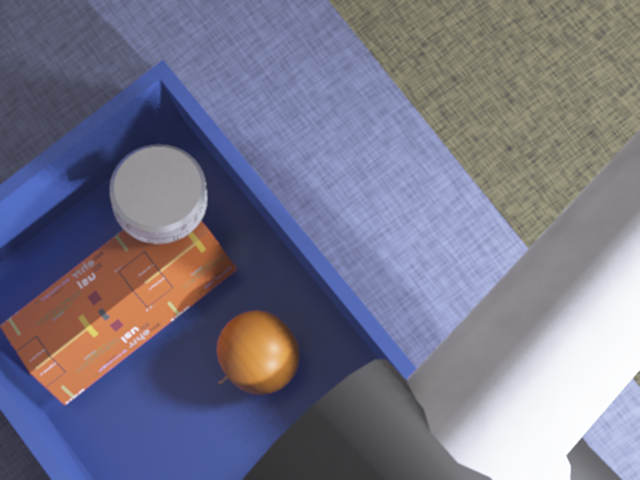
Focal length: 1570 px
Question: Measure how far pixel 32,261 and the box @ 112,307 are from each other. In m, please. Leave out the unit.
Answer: 0.15

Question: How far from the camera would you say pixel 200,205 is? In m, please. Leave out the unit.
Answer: 1.39

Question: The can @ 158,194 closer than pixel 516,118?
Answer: Yes.

